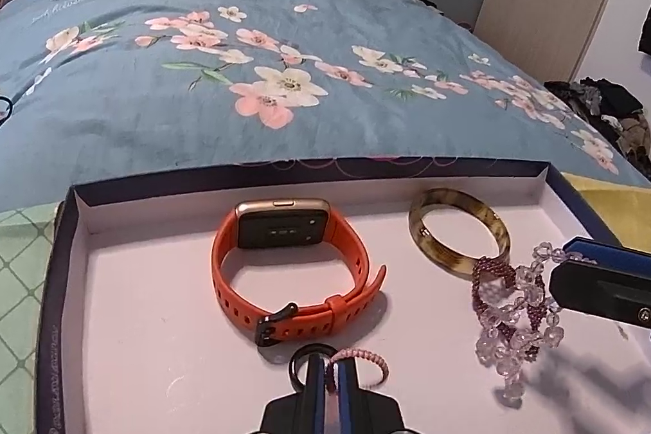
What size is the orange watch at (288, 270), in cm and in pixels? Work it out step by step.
True span ≈ 6.7 cm
Edges: (236, 206), (338, 330)
Apparent span = √((338 − 236)² + (330 − 206)²) = 161 px
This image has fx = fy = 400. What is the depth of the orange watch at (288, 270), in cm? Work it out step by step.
Depth = focal length × true span / apparent span = 400 × 6.7 / 161 = 16.6 cm
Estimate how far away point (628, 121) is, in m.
1.20
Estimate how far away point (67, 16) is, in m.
0.56
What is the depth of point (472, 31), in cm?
221.2
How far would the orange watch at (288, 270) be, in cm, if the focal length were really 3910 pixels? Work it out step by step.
Depth = focal length × true span / apparent span = 3910 × 6.7 / 161 = 162.7 cm
